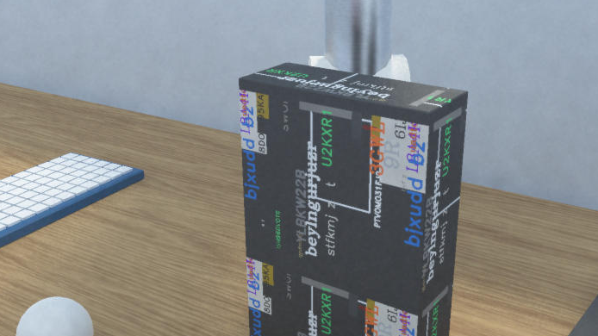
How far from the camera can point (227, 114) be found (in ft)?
3.687

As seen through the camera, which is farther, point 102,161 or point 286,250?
point 102,161

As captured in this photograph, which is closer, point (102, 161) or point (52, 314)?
point (52, 314)

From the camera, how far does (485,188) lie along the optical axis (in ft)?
2.950

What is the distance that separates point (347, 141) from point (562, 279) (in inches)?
12.80

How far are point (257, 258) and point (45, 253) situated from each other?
292 millimetres

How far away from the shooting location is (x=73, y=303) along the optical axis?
57.0cm

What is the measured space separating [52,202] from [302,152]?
42.8 centimetres

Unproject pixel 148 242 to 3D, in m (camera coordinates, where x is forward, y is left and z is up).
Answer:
(0.775, 0.158, -0.079)

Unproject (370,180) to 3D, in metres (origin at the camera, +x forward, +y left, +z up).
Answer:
(0.485, -0.048, -0.008)

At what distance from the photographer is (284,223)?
0.543 metres

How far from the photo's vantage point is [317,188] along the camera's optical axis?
0.514 m

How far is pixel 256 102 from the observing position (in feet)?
1.716

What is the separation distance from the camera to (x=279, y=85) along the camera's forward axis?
19.93 inches

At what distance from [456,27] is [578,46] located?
0.474 ft

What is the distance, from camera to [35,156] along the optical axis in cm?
102.0
